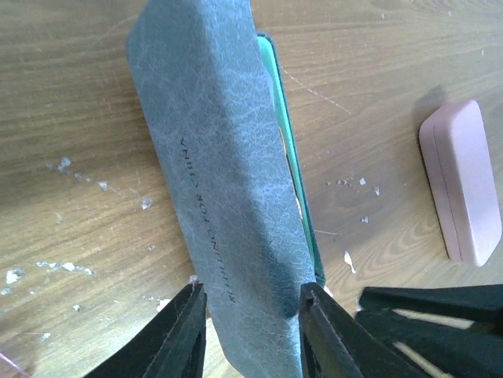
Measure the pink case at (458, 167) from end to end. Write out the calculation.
True size ≈ 16.4 cm
Opposite edges: (446, 106), (478, 265)
Size in pixels = √((478 − 446)² + (265 − 106)²) = 162 px
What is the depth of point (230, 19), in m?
0.08
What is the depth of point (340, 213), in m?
0.23
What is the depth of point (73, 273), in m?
0.14
